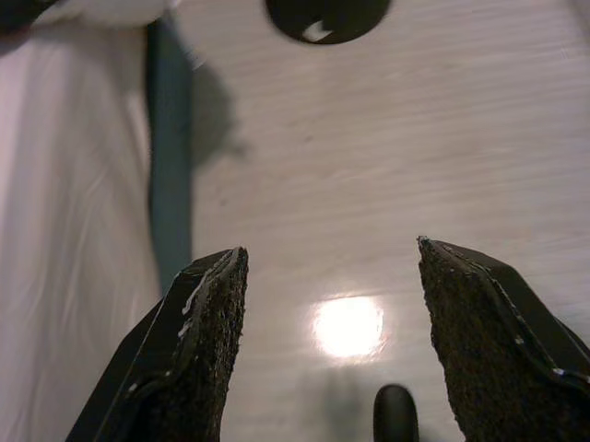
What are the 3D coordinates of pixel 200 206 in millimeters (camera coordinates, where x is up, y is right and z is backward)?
(41, -208, -831)

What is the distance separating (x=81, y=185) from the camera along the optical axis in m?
0.411

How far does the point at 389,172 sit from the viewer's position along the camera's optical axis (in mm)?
786

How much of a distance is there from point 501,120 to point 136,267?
0.781m

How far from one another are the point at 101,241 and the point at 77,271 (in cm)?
4.9

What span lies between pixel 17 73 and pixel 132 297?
0.922 feet

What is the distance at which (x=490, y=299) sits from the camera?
68mm

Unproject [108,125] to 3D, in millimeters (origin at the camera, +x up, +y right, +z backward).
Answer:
(126, -233, -466)

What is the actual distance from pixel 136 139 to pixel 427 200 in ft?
1.838

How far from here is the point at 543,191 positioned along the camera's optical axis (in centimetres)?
77.4

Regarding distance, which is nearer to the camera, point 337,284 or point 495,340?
point 495,340

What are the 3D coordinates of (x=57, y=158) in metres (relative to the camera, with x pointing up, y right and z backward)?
(0.070, -0.247, -0.387)

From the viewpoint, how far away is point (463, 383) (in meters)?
0.079

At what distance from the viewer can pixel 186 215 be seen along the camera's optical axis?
2.534 feet

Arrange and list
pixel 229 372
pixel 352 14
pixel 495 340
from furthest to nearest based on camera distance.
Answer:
pixel 352 14 > pixel 229 372 > pixel 495 340

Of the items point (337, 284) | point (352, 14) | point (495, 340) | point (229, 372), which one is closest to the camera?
point (495, 340)

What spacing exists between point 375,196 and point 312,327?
0.297 m

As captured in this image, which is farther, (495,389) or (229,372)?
(229,372)

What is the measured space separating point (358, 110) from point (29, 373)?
0.732m

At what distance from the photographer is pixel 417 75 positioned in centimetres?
82.6

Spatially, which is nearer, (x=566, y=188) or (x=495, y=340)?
(x=495, y=340)

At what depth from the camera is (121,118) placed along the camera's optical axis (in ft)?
1.622

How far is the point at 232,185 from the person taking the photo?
82.7 cm
